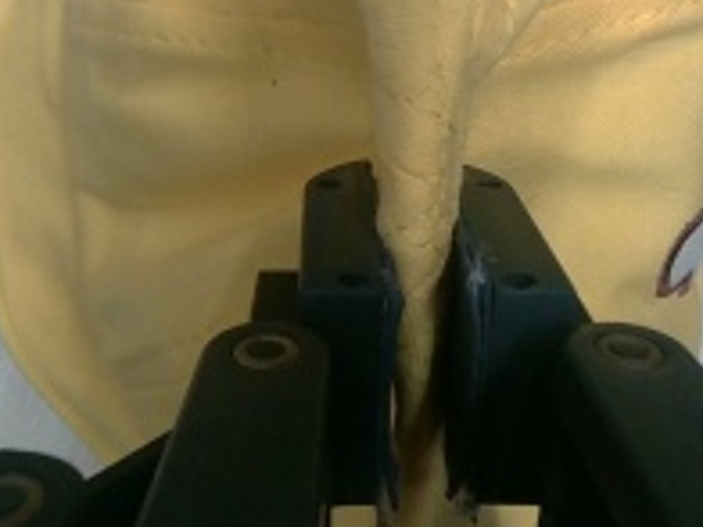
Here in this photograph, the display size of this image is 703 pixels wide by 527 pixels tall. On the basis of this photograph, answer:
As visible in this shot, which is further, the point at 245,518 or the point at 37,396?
the point at 37,396

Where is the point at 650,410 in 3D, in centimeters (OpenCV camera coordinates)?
(2.5, 1.2, 6.6)

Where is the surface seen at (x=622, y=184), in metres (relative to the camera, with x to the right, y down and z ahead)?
(0.053, -0.016, 0.152)

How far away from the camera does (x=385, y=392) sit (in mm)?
84

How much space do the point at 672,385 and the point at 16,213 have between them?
0.652 ft

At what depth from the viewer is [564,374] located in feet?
0.245

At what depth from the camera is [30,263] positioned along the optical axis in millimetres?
222

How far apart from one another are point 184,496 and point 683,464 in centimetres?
3.7

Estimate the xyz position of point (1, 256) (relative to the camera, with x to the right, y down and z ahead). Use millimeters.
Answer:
(-102, -2, 224)

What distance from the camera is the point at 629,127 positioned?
15.0 cm

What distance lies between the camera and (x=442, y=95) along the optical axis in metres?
0.086

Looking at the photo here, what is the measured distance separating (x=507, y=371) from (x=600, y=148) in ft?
0.269

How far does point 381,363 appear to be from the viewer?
8.3 centimetres

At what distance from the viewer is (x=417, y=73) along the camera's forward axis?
0.085 metres

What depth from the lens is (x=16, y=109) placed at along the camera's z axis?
0.725 feet

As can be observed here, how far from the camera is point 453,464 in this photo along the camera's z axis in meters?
0.089

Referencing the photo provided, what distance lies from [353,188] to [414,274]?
0.021 meters

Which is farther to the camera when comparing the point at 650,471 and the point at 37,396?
the point at 37,396

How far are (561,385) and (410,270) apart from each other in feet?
0.074
